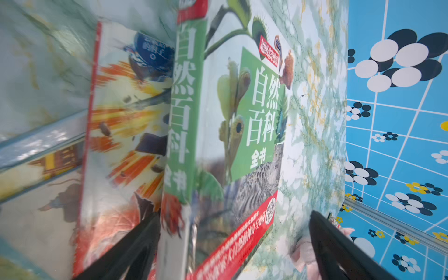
Query: Under 21 centimeters from my fingertips to the book at [232, 78]? Format: JSON
Result: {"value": true}
